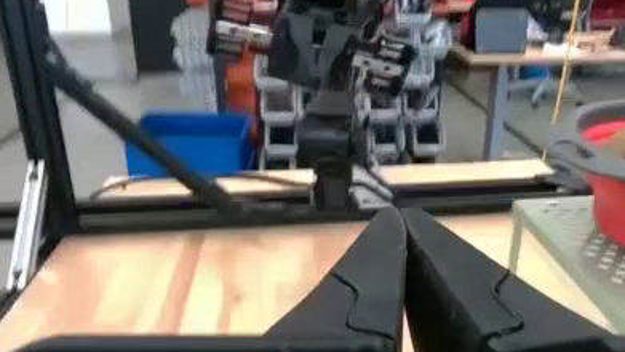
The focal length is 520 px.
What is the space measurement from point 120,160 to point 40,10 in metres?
2.549

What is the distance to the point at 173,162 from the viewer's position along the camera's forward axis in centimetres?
67.6

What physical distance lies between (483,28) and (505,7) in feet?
0.428

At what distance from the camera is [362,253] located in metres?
0.082

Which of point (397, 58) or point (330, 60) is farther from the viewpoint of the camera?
point (397, 58)

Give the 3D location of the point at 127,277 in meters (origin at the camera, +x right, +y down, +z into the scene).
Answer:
(-0.213, 0.116, 0.620)

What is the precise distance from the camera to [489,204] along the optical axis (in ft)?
2.413

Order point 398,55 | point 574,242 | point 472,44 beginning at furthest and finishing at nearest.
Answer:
point 472,44 > point 398,55 > point 574,242

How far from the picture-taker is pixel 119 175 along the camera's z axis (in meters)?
2.833

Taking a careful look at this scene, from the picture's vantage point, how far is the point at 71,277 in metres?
0.625

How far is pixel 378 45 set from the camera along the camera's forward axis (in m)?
0.467

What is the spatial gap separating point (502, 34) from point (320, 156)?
72.67 inches

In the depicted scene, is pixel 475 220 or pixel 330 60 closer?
pixel 330 60

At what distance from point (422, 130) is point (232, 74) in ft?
3.450

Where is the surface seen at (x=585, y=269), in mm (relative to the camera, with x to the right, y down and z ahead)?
(186, 63, 341)

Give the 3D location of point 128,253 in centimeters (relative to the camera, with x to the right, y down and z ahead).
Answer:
(-22.8, 9.5, 66.7)

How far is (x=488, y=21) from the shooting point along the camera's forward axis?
219.9cm

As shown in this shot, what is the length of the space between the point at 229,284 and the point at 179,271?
0.069 m

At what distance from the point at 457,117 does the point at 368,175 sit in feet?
10.543

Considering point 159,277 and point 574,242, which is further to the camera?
point 159,277

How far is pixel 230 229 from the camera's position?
2.355 feet

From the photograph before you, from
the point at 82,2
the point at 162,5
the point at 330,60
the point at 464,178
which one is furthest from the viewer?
the point at 82,2

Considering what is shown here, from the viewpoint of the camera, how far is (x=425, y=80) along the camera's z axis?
7.613ft
